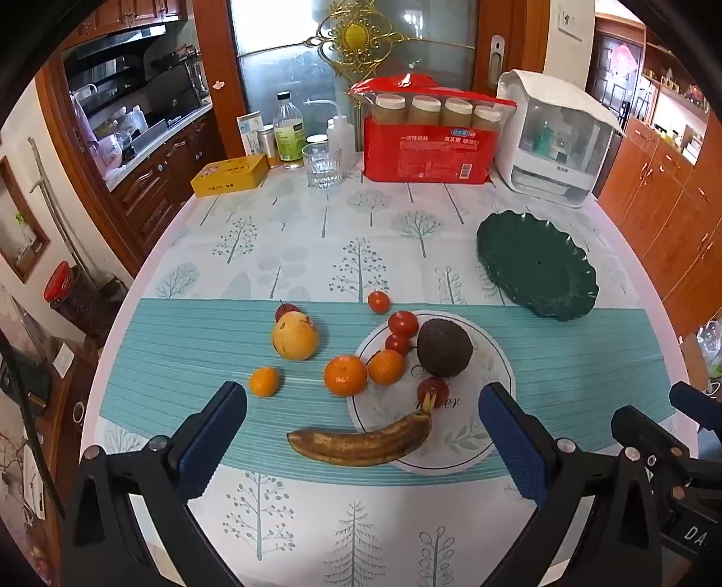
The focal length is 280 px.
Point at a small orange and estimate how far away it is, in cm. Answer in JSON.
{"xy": [344, 374], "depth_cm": 28.0}
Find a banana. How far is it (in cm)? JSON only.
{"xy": [384, 445], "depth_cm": 23.5}
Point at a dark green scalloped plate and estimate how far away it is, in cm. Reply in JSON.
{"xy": [535, 262], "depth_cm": 39.9}
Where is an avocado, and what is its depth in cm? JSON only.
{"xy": [445, 347], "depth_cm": 28.0}
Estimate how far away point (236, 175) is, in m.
0.542
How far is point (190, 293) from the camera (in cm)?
39.4
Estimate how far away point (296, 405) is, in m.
0.294
